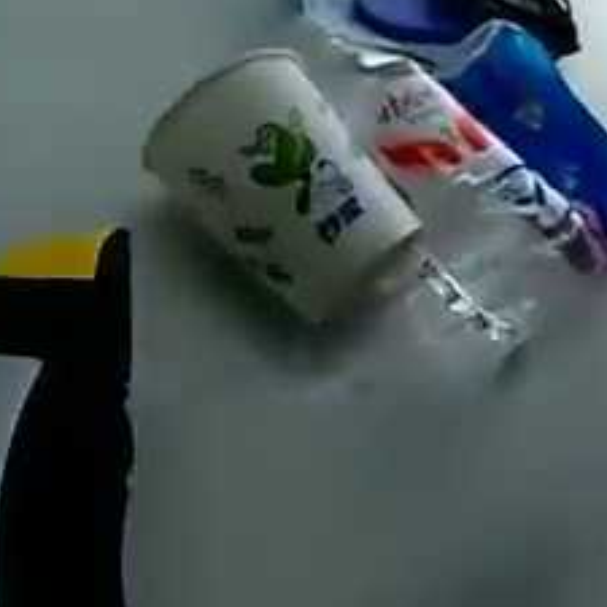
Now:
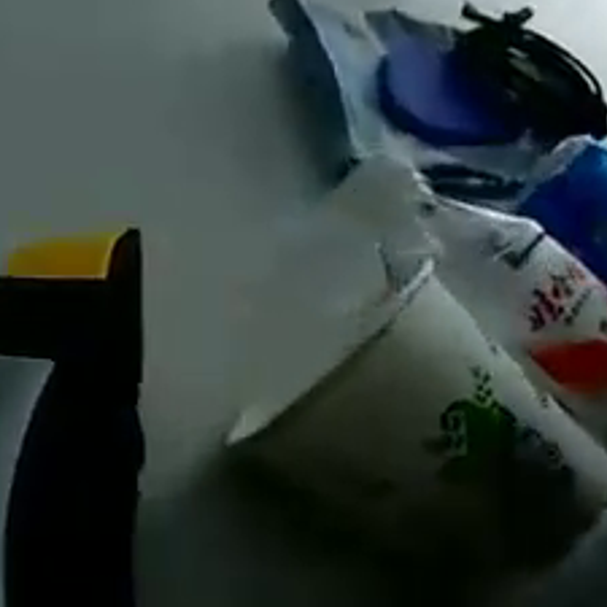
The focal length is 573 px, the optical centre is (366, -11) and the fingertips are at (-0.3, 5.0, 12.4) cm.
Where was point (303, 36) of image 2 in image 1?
out of view
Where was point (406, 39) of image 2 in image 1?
out of view
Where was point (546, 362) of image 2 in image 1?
[389, 152]
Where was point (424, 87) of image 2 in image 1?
out of view
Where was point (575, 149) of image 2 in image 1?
[493, 29]
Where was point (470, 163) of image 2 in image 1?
[421, 54]
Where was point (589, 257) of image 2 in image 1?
[505, 130]
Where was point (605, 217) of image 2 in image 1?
[525, 95]
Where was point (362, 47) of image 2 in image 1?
out of view
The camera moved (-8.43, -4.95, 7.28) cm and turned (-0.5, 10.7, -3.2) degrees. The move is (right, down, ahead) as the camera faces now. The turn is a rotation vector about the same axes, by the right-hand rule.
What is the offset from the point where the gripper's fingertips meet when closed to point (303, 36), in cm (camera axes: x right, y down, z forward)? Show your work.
In image 1: out of view, so can't triangulate
Depth by eye ≈ 26.7 cm
Right of the camera = (x - centre x) · depth / focal length = (303 - 366) · 26.7 / 573 = -2.9 cm
Down from the camera = (y - centre y) · depth / focal length = (36 - (-11)) · 26.7 / 573 = 2.2 cm
From the fingertips = (right, down, depth) - fingertips = (-2.9, 2.2, 26.7) - (-0.3, 5.0, 12.4) = (-2.6, -2.8, 14.3) cm
Between the fingers? no
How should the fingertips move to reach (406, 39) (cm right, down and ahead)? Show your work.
In image 1: out of view, so can't triangulate
Depth by eye ≈ 33.6 cm
Right of the camera = (x - centre x) · depth / focal length = (406 - 366) · 33.6 / 573 = 2.3 cm
Down from the camera = (y - centre y) · depth / focal length = (39 - (-11)) · 33.6 / 573 = 2.9 cm
From the fingertips = (right, down, depth) - fingertips = (2.3, 2.9, 33.6) - (-0.3, 5.0, 12.4) = (2.6, -2.1, 21.2) cm
Between the fingers? no
